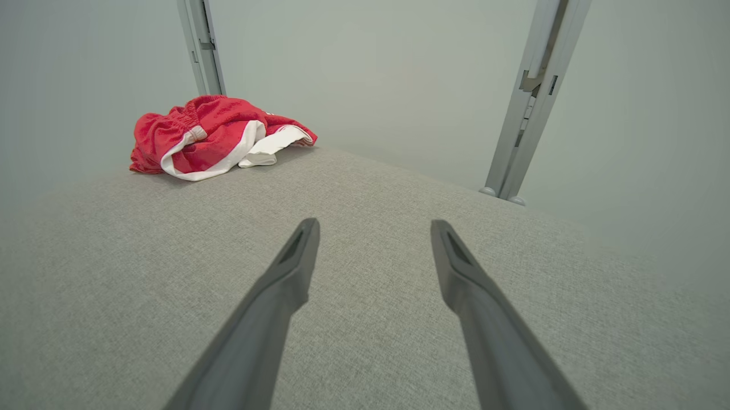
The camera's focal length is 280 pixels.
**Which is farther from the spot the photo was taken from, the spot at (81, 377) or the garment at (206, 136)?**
Probably the garment at (206, 136).

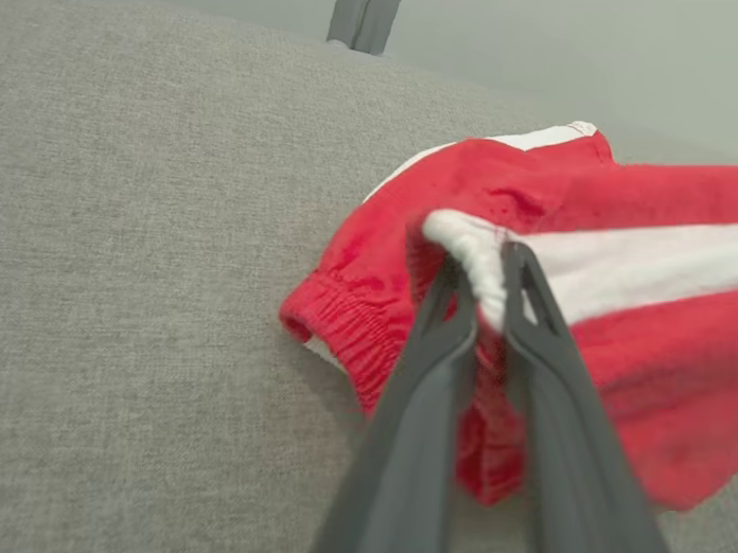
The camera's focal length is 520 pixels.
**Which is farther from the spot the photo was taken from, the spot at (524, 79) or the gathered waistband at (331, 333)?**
Probably the spot at (524, 79).

